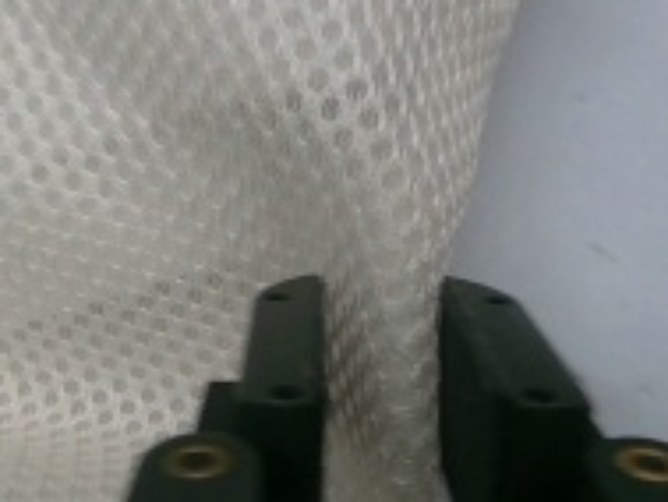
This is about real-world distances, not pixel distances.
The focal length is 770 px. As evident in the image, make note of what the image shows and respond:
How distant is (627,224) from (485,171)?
1.12 inches

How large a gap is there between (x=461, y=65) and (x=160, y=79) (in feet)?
0.148

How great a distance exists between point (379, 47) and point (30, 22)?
0.163ft

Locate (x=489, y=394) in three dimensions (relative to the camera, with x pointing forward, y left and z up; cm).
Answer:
(7.7, -1.6, -1.4)

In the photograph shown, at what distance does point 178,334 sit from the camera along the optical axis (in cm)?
11.4

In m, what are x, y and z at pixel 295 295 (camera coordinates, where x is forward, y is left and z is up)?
(0.098, 0.005, -0.006)

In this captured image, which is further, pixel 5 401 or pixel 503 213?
pixel 503 213

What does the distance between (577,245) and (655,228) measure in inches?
0.63

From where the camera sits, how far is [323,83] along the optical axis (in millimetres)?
98

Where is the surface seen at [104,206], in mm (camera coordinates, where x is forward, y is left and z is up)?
(115, 34, 7)

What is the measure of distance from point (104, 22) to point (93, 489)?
0.217 feet

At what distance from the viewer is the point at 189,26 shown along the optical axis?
101 millimetres

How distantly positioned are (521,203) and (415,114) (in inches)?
2.14

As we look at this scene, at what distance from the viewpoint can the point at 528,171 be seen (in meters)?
0.153

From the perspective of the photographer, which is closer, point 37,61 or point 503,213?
point 37,61

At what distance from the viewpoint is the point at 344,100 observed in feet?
0.322

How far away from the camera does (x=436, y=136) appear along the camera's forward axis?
4.24 inches

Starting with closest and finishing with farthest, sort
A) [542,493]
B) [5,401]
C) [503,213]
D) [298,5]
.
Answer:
[542,493] < [298,5] < [5,401] < [503,213]

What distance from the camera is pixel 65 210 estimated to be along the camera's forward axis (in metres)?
0.116

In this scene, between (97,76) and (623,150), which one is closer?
(97,76)

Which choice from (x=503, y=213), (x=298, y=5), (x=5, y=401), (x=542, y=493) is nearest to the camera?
(x=542, y=493)

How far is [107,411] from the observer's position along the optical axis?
118 mm

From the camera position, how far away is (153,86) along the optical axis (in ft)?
0.352
